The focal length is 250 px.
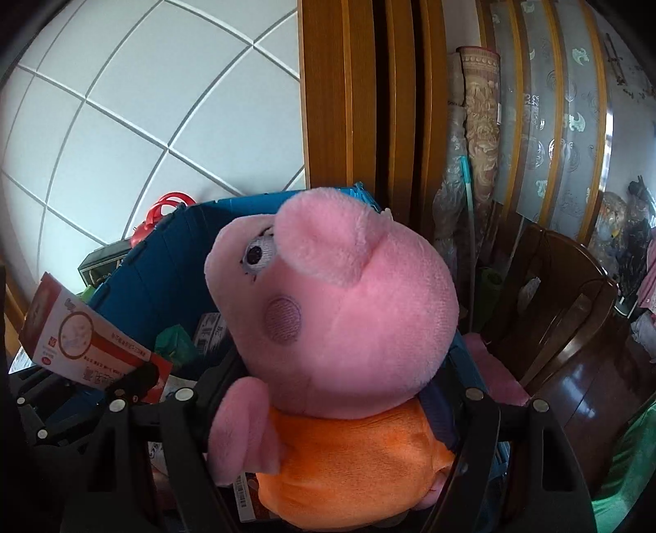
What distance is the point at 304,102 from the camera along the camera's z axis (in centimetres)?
57.7

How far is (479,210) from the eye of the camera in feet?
2.952

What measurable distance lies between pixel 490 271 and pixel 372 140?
0.847 m

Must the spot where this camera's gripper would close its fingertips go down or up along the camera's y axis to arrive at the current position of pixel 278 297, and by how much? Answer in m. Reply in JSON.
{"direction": "up", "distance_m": 0.030}

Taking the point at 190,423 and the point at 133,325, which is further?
the point at 133,325

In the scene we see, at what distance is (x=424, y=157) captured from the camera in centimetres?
75.1

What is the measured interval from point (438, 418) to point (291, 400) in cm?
5.4

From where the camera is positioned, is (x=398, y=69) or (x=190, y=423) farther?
(x=398, y=69)

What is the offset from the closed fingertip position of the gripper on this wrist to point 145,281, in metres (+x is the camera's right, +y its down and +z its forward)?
(-0.286, -0.031, 0.191)

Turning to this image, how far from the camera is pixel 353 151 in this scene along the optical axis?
659 mm

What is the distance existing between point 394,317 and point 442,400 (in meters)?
0.036

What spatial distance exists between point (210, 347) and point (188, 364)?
7.4 centimetres

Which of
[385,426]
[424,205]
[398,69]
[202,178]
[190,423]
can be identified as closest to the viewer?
[190,423]

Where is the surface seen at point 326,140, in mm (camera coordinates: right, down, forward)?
(-5, -398, 654)

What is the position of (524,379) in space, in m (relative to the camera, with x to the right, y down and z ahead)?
(0.739, 0.383, 0.673)

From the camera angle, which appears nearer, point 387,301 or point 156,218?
point 387,301

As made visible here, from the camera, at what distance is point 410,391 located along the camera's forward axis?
3.18 inches

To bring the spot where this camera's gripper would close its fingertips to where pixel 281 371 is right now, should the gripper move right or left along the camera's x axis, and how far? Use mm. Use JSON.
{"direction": "left", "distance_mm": 18}

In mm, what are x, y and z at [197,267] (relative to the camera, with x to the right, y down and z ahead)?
(-283, -23, 494)

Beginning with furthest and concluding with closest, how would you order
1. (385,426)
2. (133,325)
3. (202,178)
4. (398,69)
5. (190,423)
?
(202,178), (398,69), (133,325), (385,426), (190,423)

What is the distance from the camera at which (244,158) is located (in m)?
0.703

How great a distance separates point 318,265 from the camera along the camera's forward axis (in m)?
0.074

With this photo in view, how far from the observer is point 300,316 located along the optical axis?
8.1cm

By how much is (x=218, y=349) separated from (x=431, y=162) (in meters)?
0.837

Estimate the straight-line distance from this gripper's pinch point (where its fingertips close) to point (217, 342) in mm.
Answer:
348

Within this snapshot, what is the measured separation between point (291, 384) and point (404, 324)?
0.150 feet

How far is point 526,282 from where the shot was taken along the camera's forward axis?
71.5 cm
